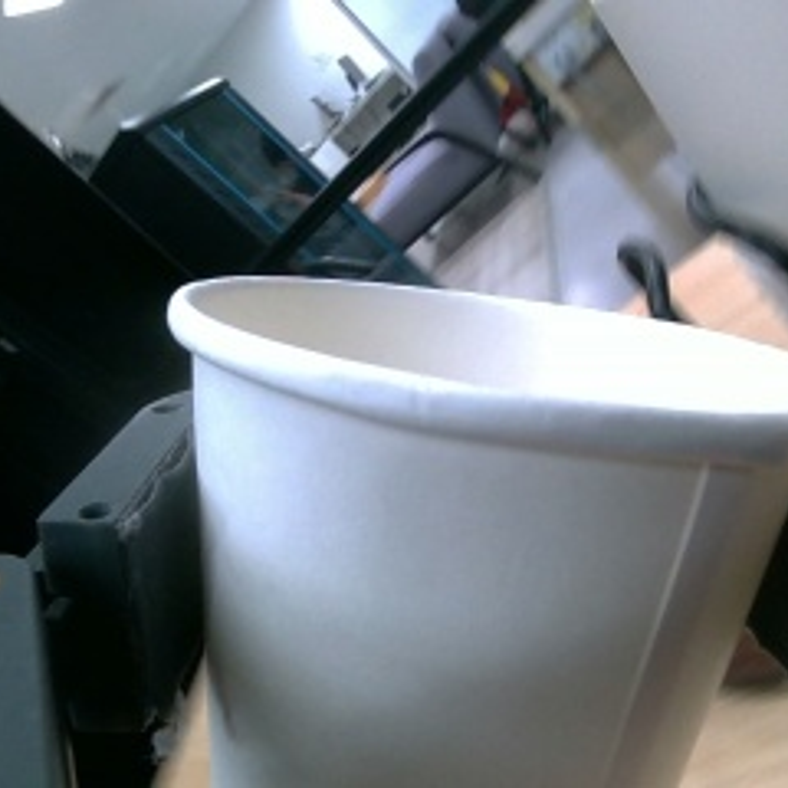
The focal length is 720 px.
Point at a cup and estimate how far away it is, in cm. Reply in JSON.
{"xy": [484, 543], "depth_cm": 5.6}
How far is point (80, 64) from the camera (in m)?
3.558
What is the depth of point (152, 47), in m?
3.789
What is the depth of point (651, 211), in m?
1.539
